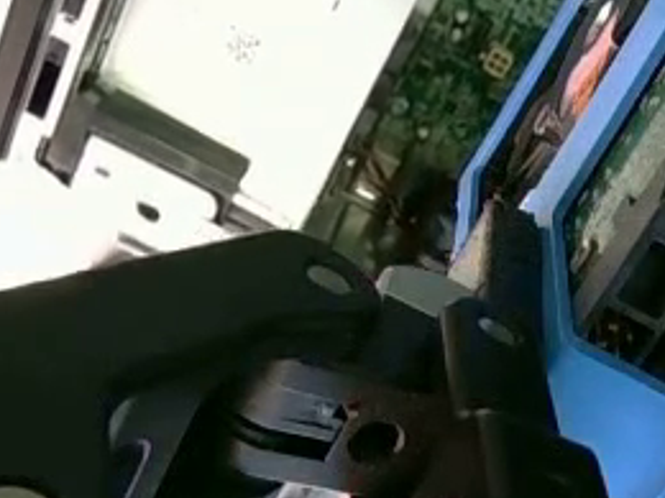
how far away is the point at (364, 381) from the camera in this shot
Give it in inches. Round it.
4 inches
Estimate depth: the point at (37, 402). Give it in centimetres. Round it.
8 centimetres
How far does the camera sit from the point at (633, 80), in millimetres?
150 millimetres
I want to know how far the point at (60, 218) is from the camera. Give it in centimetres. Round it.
54 centimetres
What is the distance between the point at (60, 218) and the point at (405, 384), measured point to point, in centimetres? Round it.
46 centimetres
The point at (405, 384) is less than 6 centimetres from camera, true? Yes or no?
No
